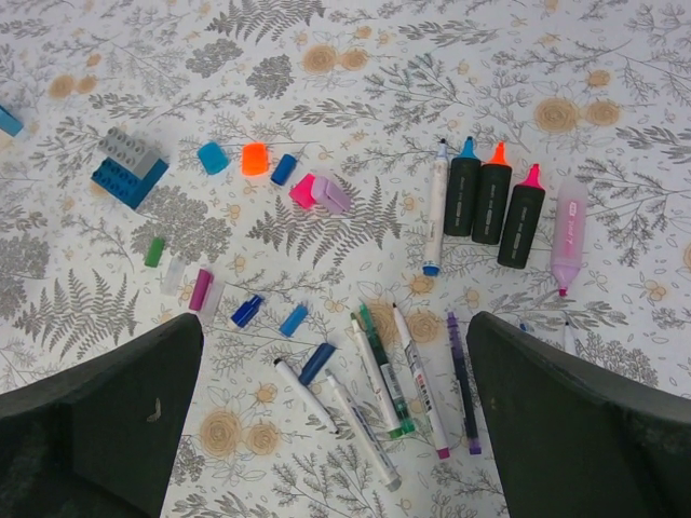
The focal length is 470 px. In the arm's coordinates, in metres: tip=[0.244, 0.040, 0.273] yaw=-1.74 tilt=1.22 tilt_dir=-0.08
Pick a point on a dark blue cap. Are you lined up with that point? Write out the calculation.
Dark blue cap: at (324, 351)
Spot straight below the gripper: (413, 387)
Error right in the picture ~ -0.075 m
Error up in the picture ~ 0.033 m
Picture right, in the arm's axes = (cos(yaw), sin(yaw)) = (cos(-1.74), sin(-1.74)) = (-0.168, -0.986)
Picture up, in the arm's axes = (-sin(yaw), cos(yaw)) = (0.986, -0.168)
Move = error right * picture right + error up * picture up = -0.075 * (-0.168, -0.986) + 0.033 * (0.986, -0.168) = (0.045, 0.068) m
New position = tip + move = (0.244, 0.040) + (0.045, 0.068) = (0.289, 0.108) m
Length of the move = sqrt(0.045**2 + 0.068**2) = 0.082 m
Lined up (within 0.02 m)? 0.082 >= 0.02, so no
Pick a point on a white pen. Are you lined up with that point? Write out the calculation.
White pen: at (302, 391)
Spot straight below the gripper: (413, 387)
Error right in the picture ~ -0.094 m
Error up in the picture ~ -0.002 m
Picture right, in the arm's axes = (cos(yaw), sin(yaw)) = (cos(-1.74), sin(-1.74)) = (-0.168, -0.986)
Picture up, in the arm's axes = (-sin(yaw), cos(yaw)) = (0.986, -0.168)
Move = error right * picture right + error up * picture up = -0.094 * (-0.168, -0.986) + (-0.002) * (0.986, -0.168) = (0.014, 0.093) m
New position = tip + move = (0.244, 0.040) + (0.014, 0.093) = (0.258, 0.133) m
Length of the move = sqrt(0.014**2 + 0.093**2) = 0.094 m
Lined up (within 0.02 m)? 0.094 >= 0.02, so no
